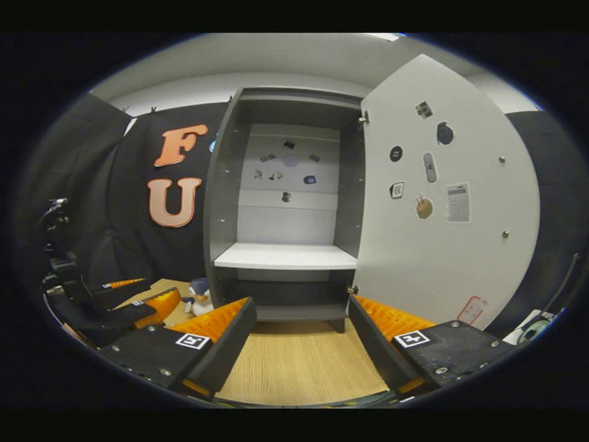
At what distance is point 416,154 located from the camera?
0.827ft

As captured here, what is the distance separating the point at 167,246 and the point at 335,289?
88.4 cm

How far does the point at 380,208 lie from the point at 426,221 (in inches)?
5.91

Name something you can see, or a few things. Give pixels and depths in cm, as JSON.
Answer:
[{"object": "cabinet", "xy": [286, 202], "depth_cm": 76.0}, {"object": "table", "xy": [299, 368], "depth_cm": 37.1}]

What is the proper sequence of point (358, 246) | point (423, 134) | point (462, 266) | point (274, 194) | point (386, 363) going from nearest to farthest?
point (386, 363)
point (462, 266)
point (423, 134)
point (358, 246)
point (274, 194)

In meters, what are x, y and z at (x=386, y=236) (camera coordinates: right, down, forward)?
(0.179, 0.032, 0.346)

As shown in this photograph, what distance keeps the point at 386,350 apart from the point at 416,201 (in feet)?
0.865

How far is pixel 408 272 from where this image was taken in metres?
0.262

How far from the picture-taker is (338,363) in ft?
1.267

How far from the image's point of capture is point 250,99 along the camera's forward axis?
479 millimetres

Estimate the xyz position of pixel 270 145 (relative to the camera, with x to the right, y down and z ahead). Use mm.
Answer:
(-100, -355, 753)

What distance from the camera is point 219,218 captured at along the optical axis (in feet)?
1.667

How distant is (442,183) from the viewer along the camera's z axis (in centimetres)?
20.0

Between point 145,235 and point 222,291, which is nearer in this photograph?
point 222,291

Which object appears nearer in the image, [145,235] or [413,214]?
[413,214]

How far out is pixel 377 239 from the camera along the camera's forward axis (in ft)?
1.263

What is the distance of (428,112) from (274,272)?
788 millimetres

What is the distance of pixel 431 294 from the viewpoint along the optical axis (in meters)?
0.202
